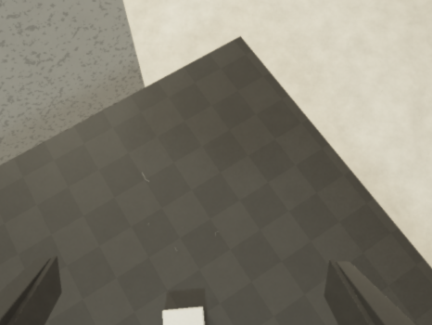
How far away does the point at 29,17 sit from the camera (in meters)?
0.515

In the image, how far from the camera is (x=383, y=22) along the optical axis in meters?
1.273

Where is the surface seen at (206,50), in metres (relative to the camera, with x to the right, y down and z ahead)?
(-0.030, -0.366, 1.206)

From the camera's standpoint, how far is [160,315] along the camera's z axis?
213 millimetres

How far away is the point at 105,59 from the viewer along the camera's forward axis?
0.683 meters

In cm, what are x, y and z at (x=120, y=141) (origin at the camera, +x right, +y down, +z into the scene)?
(-6.6, -1.5, 25.0)

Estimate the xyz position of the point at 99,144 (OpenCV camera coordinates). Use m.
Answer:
(-0.081, -0.013, 0.249)

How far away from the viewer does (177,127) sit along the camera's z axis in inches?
10.08

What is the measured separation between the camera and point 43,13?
52.3 cm

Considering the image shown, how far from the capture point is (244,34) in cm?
123.3

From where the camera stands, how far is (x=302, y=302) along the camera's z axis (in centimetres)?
22.0

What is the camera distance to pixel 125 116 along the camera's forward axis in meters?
0.257
